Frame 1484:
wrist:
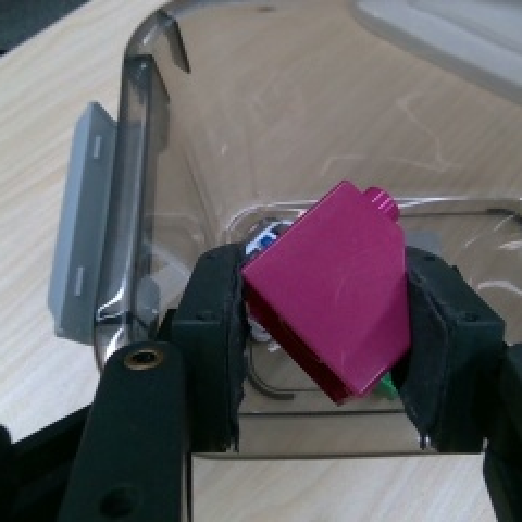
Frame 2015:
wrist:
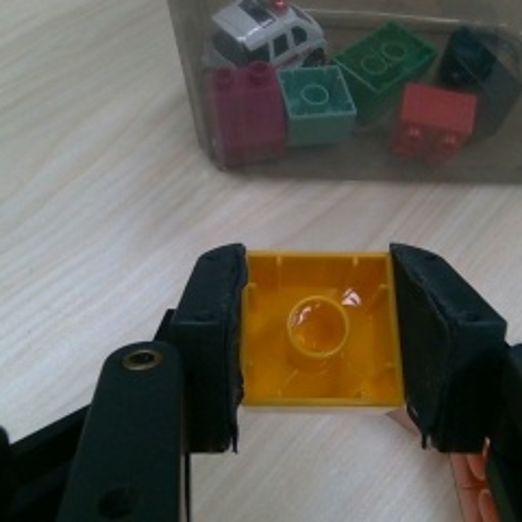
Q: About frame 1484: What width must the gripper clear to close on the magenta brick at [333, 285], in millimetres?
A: 33 mm
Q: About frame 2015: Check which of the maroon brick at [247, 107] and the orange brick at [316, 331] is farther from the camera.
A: the maroon brick
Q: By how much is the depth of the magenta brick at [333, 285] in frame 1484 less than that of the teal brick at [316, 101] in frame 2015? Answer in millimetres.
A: 88 mm
